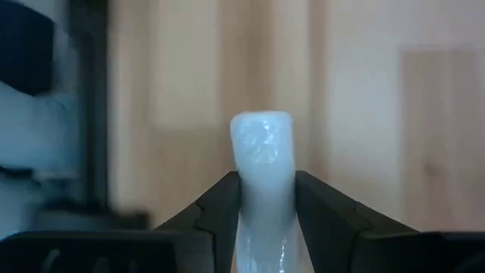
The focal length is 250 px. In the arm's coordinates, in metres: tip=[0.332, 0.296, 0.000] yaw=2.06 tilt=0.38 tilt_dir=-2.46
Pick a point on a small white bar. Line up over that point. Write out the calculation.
Small white bar: pixel (262, 171)
Where the gripper would land: (267, 180)
Error right in the picture: about -0.002 m
Error up in the picture: about 0.005 m
Picture right, in the arm's axes = (cos(yaw), sin(yaw)) = (cos(2.06), sin(2.06)) = (-0.470, 0.883)
Picture up, in the arm's axes = (-sin(yaw), cos(yaw)) = (-0.883, -0.470)
Move = error right * picture right + error up * picture up = -0.002 * (-0.470, 0.883) + 0.005 * (-0.883, -0.470) = (-0.003, -0.004) m
Target = tip + move = (0.332, 0.296) + (-0.003, -0.004) = (0.329, 0.292) m
Distance to move = sqrt((-0.003)^2 + (-0.004)^2) = 0.005 m
Lined up before the move (within 0.02 m)? 0.005 < 0.02, so yes
